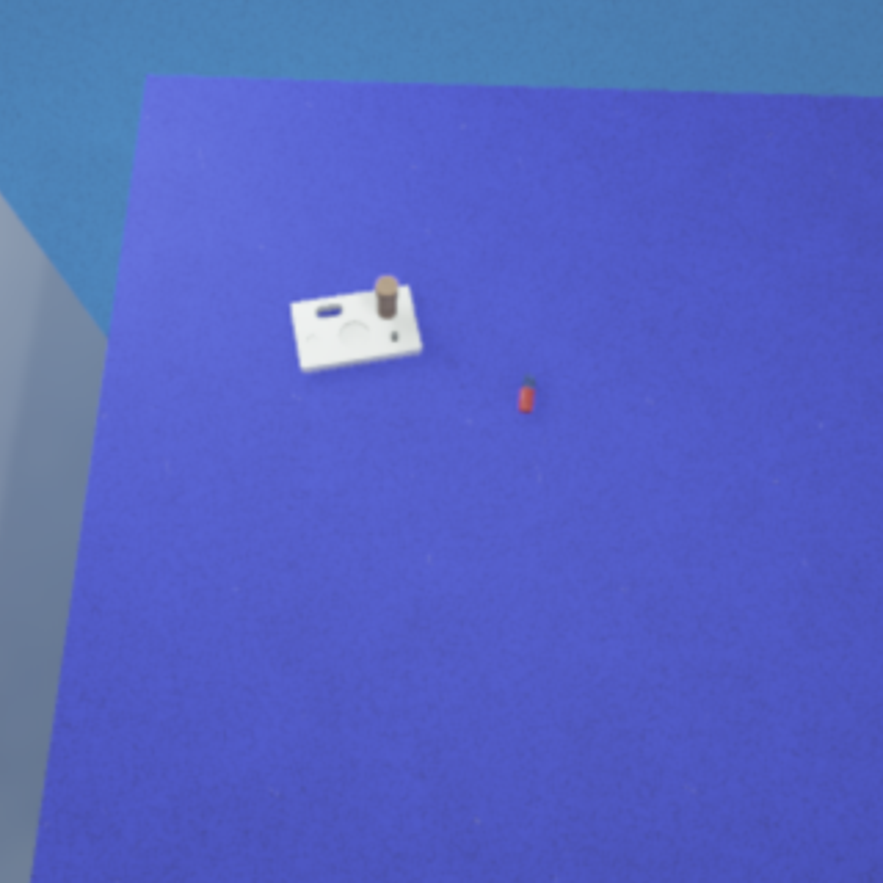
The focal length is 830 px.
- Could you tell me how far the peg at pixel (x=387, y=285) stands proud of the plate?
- 5.1 cm
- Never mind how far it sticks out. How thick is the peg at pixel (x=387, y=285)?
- 2.1 cm
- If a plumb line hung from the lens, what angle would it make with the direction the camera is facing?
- 18°
